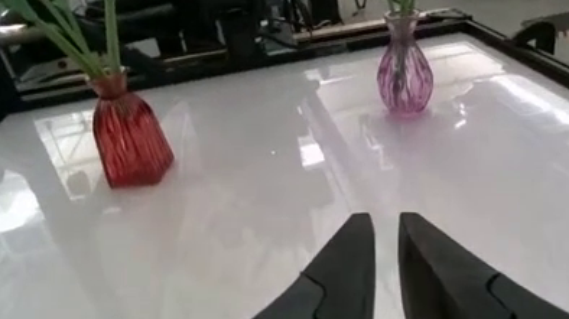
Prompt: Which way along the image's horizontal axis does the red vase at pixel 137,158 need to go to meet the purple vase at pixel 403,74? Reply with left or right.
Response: right

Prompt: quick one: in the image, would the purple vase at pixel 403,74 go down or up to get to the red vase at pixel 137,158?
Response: down

